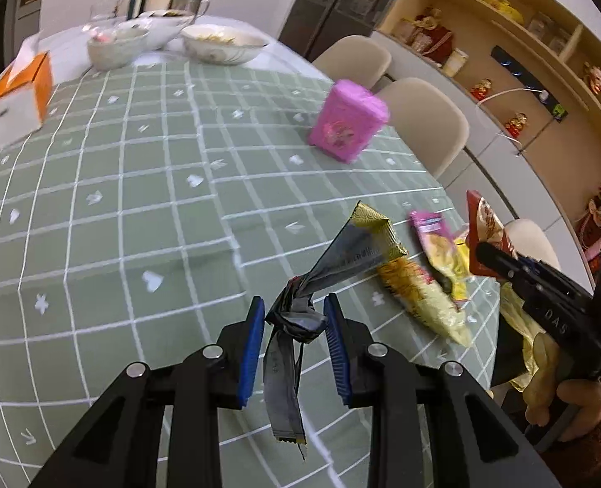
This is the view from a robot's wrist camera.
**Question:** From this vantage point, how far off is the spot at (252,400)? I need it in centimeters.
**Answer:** 14.8 centimeters

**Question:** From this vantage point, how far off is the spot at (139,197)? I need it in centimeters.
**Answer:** 18.9 centimeters

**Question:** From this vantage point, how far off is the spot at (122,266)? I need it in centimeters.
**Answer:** 15.6 centimeters

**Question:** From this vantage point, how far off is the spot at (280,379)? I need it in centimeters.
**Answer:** 11.6 centimeters

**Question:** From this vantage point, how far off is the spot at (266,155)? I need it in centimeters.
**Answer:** 28.2 centimeters

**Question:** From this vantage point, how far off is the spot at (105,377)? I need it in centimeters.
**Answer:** 11.2 centimeters

